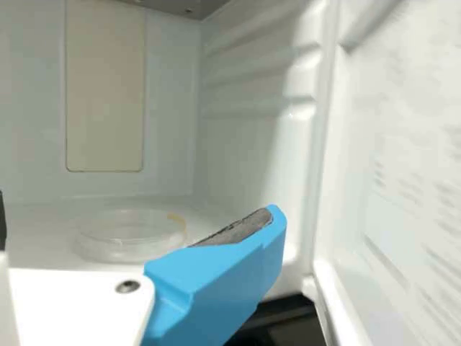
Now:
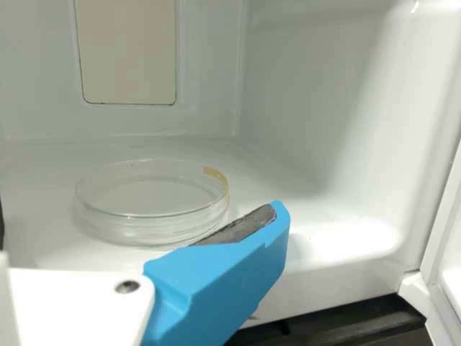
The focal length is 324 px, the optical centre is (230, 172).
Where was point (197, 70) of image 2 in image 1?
[159, 144]
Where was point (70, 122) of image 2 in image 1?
[52, 188]
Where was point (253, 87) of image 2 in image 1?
[203, 156]
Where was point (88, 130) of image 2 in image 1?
[68, 194]
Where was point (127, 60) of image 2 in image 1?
[104, 138]
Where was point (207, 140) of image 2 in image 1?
[168, 198]
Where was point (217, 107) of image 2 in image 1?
[175, 171]
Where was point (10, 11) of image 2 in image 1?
[10, 102]
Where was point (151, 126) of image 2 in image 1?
[121, 188]
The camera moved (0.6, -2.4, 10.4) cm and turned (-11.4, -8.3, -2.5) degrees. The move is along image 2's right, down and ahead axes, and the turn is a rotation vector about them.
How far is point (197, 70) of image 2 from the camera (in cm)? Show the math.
Match in image 1: (159, 144)
Lens distortion: small
Corrected for the turn = (159, 144) rotated by (11.4, 8.3, 2.5) degrees = (208, 76)
Shift in x = 208 - 197 = 11 px
Pixels from centre = 208 - 230 = -22 px
Depth = (focal length * move right - pixels from centre * move ahead) / shift = (324 * 0.6 - (-22) * 10.4) / 11 = (194.4 - (-228.8)) / 11 = 423.2 / 11 = 38.5 cm
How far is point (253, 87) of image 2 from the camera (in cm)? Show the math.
Match in image 1: (203, 156)
Lens distortion: small
Corrected for the turn = (203, 156) rotated by (11.4, 8.3, 2.5) degrees = (252, 90)
Shift in y = 90 - 87 = 3 px, too small to triangulate
Estimated depth ~ 37.0 cm
